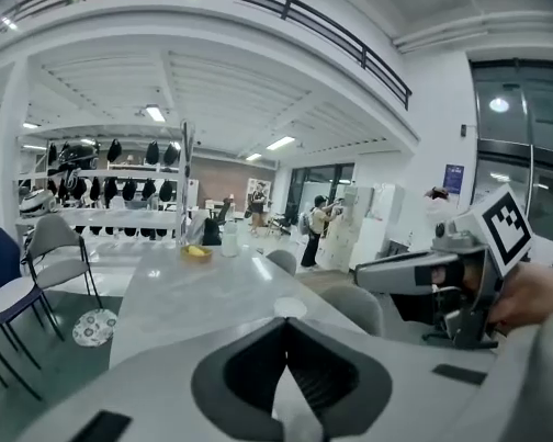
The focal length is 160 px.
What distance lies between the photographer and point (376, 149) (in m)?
3.03

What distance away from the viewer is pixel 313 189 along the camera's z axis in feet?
16.75

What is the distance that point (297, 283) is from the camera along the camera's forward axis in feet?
2.31

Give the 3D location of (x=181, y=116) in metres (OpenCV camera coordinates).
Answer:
(-1.981, -2.216, 2.955)

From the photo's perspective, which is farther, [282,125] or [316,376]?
[282,125]

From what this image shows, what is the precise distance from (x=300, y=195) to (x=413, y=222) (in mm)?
3465

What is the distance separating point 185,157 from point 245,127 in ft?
9.63

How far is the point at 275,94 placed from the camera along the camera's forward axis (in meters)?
2.24

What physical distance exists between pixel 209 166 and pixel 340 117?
4372mm

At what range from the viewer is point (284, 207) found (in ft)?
17.87

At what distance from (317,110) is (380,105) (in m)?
1.04

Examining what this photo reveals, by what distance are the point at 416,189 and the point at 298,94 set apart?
7.911 ft

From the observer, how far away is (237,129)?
3.83m

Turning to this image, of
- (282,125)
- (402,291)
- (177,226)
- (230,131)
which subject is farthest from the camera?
(230,131)

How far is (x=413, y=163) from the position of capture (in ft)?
7.76

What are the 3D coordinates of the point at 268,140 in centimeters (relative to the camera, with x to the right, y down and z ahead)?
(-23.5, -222.6, 439.8)

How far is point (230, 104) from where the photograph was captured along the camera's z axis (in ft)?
8.74

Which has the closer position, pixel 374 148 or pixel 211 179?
pixel 374 148

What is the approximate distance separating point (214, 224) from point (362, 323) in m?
1.32

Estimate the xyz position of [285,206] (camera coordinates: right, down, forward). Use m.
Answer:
(0.307, -0.476, 5.449)

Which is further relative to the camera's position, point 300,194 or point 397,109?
point 300,194

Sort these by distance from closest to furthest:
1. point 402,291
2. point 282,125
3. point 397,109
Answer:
point 402,291 < point 397,109 < point 282,125

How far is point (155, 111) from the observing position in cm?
211.5
